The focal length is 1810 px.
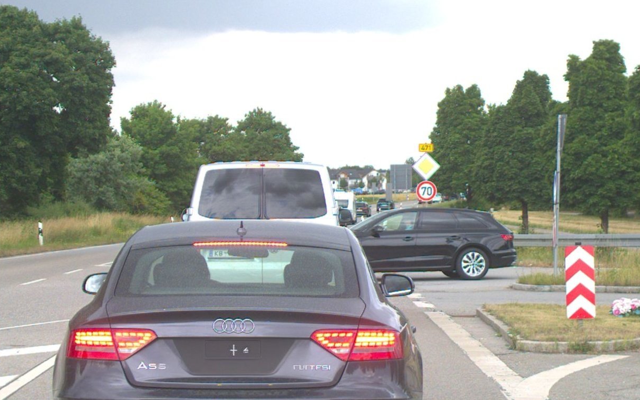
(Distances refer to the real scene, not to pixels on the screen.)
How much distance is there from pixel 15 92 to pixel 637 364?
6196 centimetres

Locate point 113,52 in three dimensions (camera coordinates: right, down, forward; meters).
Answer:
(-9.04, -6.40, 79.24)

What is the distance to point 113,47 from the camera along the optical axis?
79688 mm

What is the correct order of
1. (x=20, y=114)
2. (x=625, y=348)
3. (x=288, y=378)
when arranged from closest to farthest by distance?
(x=288, y=378), (x=625, y=348), (x=20, y=114)

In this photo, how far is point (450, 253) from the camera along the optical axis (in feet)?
116

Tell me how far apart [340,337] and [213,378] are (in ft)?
2.01

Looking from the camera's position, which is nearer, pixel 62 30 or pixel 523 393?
pixel 523 393

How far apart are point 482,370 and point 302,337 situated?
8304mm

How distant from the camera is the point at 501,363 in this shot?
16857 millimetres

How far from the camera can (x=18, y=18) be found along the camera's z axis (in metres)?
78.9

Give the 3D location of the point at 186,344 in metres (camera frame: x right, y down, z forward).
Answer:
(-0.60, 0.64, 8.07)

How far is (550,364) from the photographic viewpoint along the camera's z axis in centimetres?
1677

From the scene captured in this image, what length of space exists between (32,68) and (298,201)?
57247 millimetres

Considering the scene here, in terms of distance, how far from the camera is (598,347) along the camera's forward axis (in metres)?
17.7

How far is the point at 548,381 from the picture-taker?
15125mm

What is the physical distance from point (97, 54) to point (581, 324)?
6022 cm

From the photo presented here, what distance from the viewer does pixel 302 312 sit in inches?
322

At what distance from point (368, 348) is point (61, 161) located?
233ft

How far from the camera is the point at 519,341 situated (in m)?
19.5

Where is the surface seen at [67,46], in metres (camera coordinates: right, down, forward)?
(-10.86, -6.56, 77.70)

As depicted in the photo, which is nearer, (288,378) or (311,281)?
(288,378)

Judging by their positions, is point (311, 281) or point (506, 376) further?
point (506, 376)

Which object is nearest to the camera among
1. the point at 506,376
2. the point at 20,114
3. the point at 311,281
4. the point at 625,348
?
the point at 311,281
